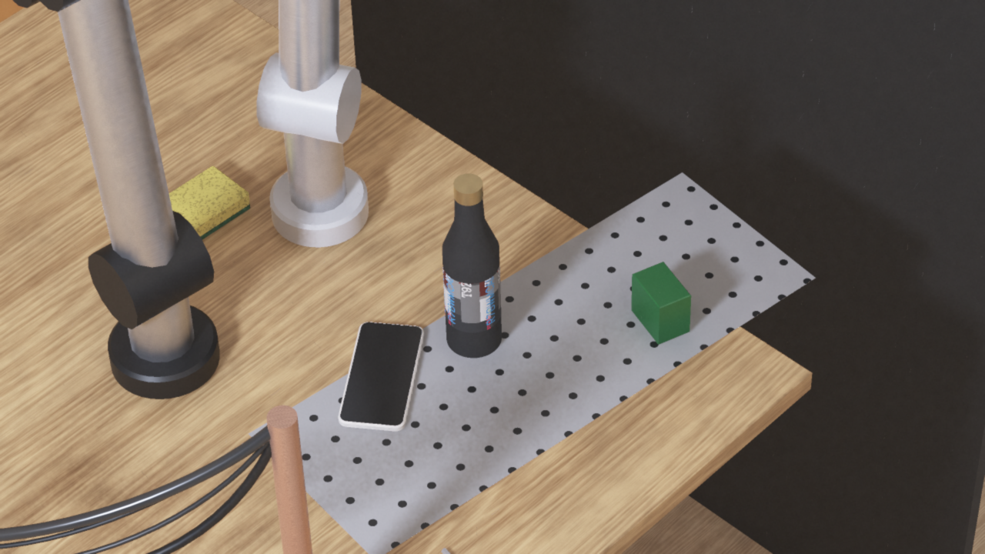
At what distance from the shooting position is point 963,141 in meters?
3.116

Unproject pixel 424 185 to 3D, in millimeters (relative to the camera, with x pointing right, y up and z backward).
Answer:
(-78, 104, -3141)

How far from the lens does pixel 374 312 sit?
3005mm

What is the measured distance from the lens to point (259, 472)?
8.221 ft

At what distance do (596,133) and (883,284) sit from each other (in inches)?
18.61

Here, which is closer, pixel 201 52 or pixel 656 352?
pixel 656 352

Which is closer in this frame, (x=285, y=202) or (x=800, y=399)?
(x=285, y=202)

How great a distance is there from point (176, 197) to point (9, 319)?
237 millimetres

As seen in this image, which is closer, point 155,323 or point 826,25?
point 155,323

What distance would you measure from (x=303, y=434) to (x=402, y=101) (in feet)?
3.721

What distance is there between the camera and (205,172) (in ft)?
10.258

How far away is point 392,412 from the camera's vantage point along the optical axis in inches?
113.88

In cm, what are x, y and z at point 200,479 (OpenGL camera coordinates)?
(-26.4, -18.4, -249.9)

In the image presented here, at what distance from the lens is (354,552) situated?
2776 mm

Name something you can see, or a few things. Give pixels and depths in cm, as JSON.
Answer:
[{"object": "sponge", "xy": [209, 201], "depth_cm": 309.4}, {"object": "block", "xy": [661, 302], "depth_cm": 292.5}]

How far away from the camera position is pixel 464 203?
281.0 cm

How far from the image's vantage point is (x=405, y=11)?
380.3 cm

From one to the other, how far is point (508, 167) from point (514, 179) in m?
0.020
